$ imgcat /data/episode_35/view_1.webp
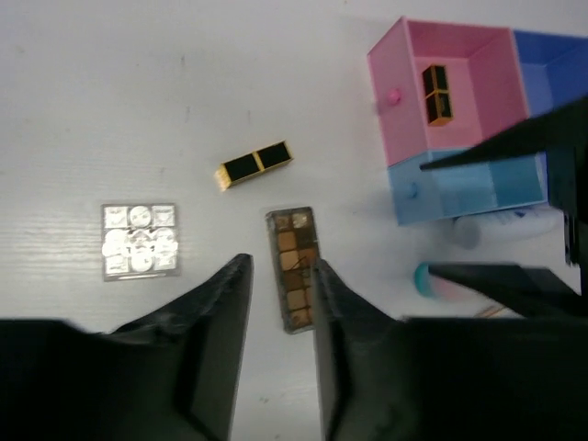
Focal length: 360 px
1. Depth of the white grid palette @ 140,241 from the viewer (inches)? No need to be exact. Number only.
13
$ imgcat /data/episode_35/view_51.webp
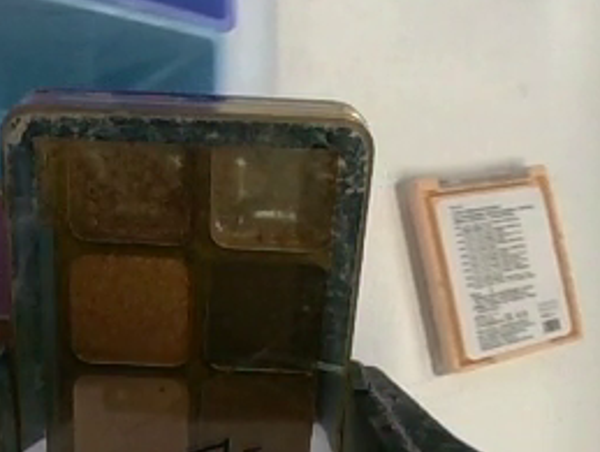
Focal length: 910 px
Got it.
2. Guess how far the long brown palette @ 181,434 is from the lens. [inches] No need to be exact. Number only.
5
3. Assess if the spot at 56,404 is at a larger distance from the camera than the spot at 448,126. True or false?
false
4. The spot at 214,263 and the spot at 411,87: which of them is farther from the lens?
spot at 411,87
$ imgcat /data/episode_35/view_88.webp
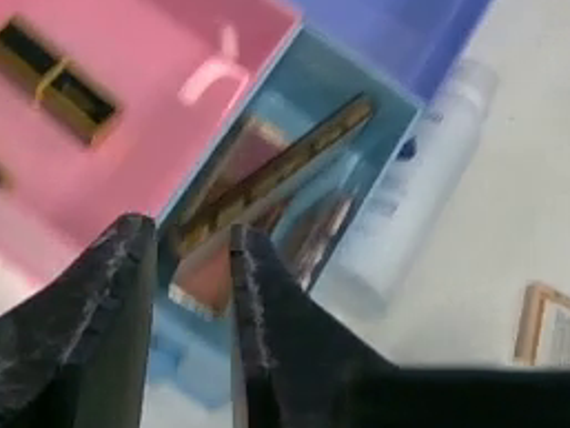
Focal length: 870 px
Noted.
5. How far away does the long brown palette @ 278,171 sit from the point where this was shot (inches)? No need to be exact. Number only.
16
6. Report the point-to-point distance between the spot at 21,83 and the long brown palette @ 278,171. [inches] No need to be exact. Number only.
5
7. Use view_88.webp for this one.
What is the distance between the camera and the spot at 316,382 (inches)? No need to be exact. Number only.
3
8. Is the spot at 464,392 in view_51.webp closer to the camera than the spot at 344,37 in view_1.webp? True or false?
true
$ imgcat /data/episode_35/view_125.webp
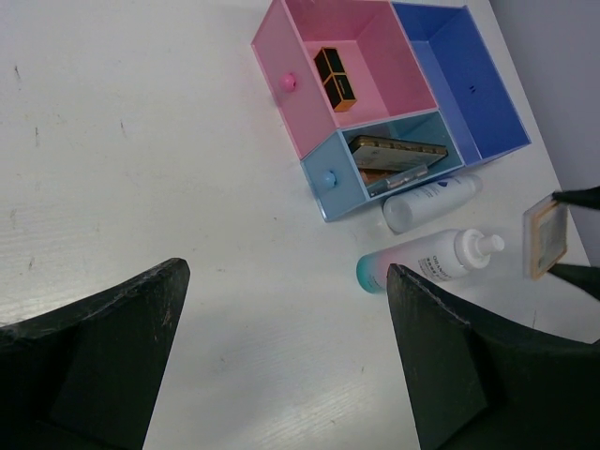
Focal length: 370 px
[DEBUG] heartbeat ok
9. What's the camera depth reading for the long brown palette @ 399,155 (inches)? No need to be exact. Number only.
16
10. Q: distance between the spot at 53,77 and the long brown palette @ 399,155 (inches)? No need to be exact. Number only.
13
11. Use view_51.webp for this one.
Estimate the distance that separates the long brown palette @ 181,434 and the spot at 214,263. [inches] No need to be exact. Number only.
1
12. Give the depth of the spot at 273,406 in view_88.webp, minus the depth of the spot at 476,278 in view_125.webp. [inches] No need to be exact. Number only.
-17
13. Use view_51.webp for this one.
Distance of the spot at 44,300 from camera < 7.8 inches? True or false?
true
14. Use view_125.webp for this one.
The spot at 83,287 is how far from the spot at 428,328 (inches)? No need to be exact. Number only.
11
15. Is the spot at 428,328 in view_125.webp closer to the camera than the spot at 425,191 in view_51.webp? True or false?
true
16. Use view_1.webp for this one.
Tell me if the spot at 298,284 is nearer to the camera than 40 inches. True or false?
true
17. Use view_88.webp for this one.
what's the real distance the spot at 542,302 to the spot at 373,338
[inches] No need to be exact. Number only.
4
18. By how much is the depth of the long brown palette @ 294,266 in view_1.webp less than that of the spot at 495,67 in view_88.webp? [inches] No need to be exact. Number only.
7
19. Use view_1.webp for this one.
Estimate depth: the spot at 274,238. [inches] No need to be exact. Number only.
15
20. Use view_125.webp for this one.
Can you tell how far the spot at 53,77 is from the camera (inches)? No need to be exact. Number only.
12
